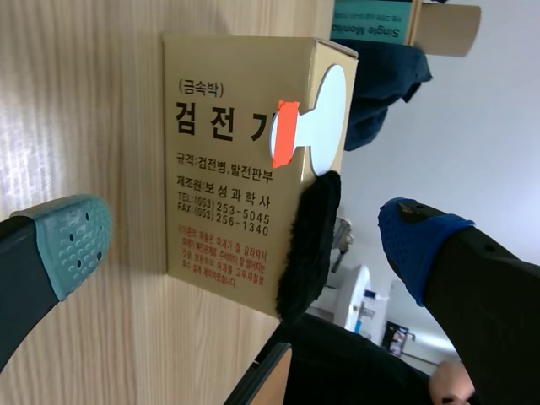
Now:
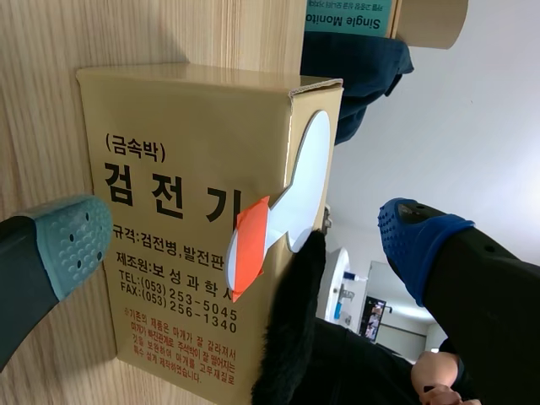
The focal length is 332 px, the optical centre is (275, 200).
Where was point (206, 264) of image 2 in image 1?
[247, 177]
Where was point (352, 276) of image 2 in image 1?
[373, 294]
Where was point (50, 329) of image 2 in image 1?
[127, 226]
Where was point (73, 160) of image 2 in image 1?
[154, 100]
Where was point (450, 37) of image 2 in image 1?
[464, 45]
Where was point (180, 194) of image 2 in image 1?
[232, 121]
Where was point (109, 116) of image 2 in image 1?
[183, 66]
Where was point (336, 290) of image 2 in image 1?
[356, 308]
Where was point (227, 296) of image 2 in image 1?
[262, 203]
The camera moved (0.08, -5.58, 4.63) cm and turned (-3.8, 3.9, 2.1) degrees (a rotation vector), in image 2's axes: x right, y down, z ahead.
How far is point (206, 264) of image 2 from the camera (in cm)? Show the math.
Same point in image 1: (247, 177)
Lens distortion: small
With the camera's turn undone = (247, 177) rotated by (3.8, -3.9, -2.1) degrees = (223, 156)
Disparity in y = 156 − 264 = -108 px
Pixels from centre = 156 − 200 = -44 px
Depth = (focal length × move down − pixels from centre × move ahead) ÷ disparity = (332 × (-5.58) − (-44) × 4.63) ÷ (-108) = (-1852.56 − (-203.72)) ÷ (-108) = -1648.84 ÷ (-108) = 15.3 cm
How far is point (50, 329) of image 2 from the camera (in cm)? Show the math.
Same point in image 1: (127, 226)
Lens distortion: small
With the camera's turn undone = (127, 226) rotated by (3.8, -3.9, -2.1) degrees = (100, 210)
Disparity in y = 210 − 329 = -119 px
Pixels from centre = 210 − 200 = 10 px
Depth = (focal length × move down − pixels from centre × move ahead) ÷ disparity = (332 × (-5.58) − 10 × 4.63) ÷ (-119) = (-1852.56 − 46.3) ÷ (-119) = -1898.86 ÷ (-119) = 16.0 cm
